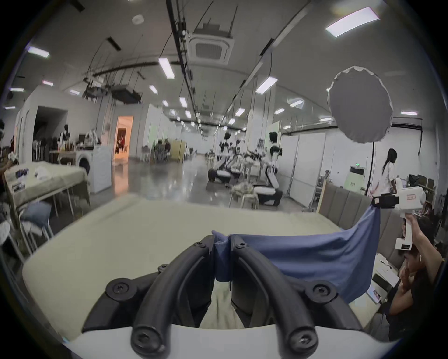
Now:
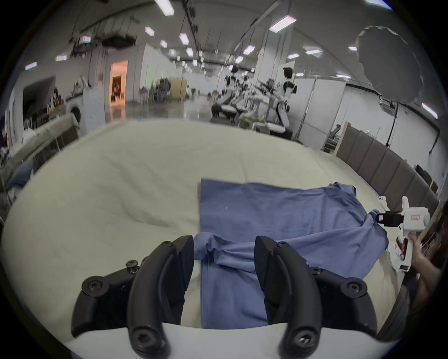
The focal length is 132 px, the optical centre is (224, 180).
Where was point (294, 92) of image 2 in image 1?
[280, 154]
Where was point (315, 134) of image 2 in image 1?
[304, 188]
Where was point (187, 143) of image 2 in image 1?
[190, 231]
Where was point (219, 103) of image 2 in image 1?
[215, 169]
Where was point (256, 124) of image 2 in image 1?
[246, 196]
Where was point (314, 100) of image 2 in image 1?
[300, 156]
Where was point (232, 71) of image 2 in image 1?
[225, 138]
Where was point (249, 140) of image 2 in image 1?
[237, 222]
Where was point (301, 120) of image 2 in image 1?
[290, 177]
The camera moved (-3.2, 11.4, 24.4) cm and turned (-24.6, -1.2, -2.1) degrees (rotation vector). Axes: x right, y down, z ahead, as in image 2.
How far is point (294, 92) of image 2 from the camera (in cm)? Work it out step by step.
Match in image 1: (280, 154)
Lens distortion: too large to triangulate
Depth ≈ 191.3 cm
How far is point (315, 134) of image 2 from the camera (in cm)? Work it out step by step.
Match in image 1: (304, 188)
Lens distortion: too large to triangulate
Depth ≈ 245.3 cm
